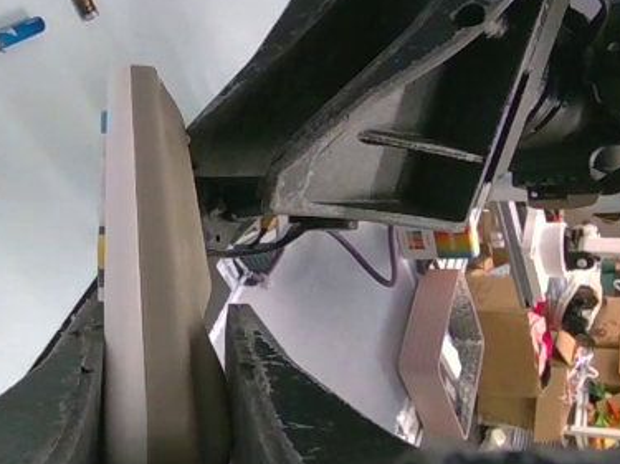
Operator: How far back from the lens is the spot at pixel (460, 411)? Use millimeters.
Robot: approximately 1003 millimeters
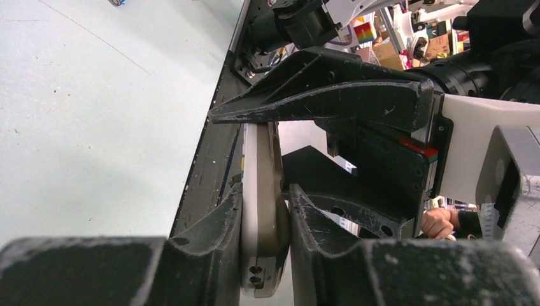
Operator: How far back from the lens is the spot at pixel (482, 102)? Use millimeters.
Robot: approximately 127 millimeters
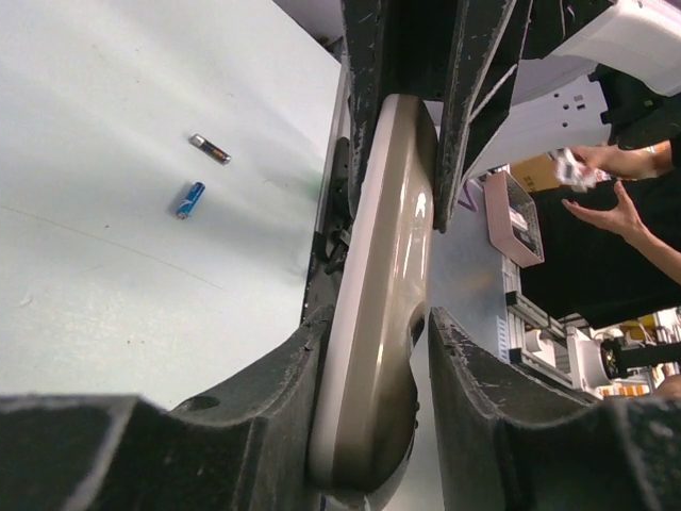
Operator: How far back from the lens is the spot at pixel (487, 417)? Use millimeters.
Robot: approximately 64 millimeters
